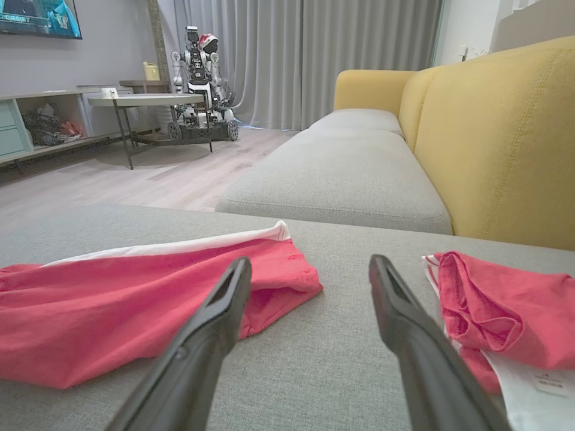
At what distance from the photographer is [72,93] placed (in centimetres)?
223.3

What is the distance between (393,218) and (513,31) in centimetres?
130.0

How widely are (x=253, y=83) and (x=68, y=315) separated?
4.071 meters

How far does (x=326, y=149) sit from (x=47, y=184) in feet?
5.962

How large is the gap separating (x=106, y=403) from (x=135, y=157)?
2.590 metres

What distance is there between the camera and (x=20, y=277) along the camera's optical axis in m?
0.253

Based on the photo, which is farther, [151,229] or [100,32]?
[100,32]

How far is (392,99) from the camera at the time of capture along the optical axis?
2631 mm

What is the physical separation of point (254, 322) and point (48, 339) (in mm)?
151

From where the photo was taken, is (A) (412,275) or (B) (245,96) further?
(B) (245,96)

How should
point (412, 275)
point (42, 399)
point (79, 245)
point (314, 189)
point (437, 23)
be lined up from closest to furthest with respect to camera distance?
point (42, 399), point (412, 275), point (79, 245), point (314, 189), point (437, 23)

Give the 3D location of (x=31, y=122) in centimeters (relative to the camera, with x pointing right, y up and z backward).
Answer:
(-183.5, 66.7, -221.7)

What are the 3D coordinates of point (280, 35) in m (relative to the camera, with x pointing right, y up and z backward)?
(-0.074, 2.095, -3.600)

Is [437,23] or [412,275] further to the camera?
[437,23]

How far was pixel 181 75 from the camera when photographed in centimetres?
292.2

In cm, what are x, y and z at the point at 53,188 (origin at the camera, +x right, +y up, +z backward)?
(-138.6, 15.9, -181.3)

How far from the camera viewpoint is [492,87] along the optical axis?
0.589 metres

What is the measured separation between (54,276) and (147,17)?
381.9 cm

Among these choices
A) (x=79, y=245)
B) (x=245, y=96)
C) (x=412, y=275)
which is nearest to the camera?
(x=412, y=275)

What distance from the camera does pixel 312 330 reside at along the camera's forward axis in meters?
0.258

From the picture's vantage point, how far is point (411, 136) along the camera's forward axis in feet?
5.361

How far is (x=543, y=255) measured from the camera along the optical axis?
1.333ft

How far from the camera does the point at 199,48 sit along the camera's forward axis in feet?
9.399
